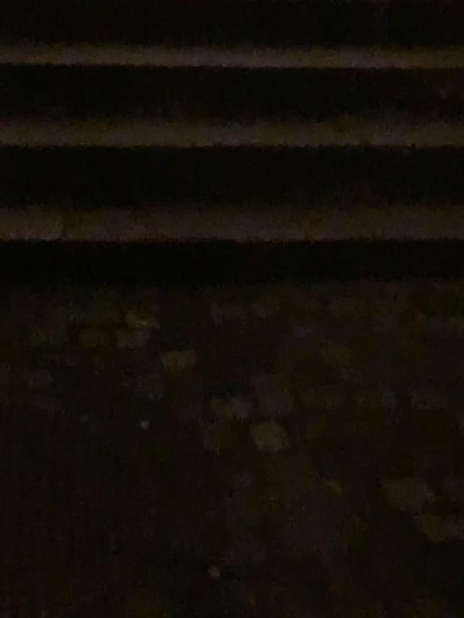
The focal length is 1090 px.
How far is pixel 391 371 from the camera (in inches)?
96.8

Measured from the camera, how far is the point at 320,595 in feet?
6.00

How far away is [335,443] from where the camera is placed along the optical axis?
7.27 feet

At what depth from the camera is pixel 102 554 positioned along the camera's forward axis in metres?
1.92

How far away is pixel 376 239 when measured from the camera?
2.90 metres

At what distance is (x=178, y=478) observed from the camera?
6.96ft

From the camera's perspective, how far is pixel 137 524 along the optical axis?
6.55ft

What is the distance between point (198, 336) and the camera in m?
2.59

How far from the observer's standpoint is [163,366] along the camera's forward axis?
248 centimetres
